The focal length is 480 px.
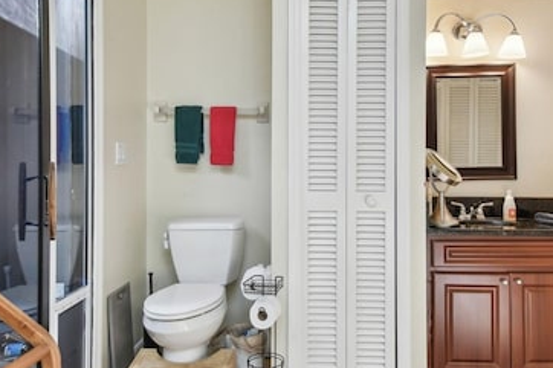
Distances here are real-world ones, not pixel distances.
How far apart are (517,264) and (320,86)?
1.38 m

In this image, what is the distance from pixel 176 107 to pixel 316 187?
1.08 meters

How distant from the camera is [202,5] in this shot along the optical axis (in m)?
2.97

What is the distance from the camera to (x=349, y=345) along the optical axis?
2458 mm

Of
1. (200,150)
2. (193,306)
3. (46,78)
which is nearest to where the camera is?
(46,78)

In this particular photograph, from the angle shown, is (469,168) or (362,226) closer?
(362,226)

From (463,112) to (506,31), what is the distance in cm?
59

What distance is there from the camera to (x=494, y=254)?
8.19 feet

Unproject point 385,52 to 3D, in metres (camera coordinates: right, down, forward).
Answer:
(0.55, -0.66, 2.35)

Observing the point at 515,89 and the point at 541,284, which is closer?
the point at 541,284

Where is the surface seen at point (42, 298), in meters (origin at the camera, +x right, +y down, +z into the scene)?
(-0.91, 0.44, 1.95)

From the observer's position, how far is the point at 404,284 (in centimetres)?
241

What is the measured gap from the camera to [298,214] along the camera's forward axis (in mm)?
2421

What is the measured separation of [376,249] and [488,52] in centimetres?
150

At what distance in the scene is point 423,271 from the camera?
2.42m

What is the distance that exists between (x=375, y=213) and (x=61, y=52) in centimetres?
163

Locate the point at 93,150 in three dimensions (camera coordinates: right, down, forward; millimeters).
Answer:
(-871, -167, 2336)

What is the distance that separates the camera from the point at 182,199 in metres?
3.06

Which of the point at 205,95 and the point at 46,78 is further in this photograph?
the point at 205,95

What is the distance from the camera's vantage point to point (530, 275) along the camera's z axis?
2.49 m

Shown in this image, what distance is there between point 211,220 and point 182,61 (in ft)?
3.35

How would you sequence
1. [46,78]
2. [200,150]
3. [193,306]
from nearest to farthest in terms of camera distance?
[46,78]
[193,306]
[200,150]

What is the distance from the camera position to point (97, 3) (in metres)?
2.32
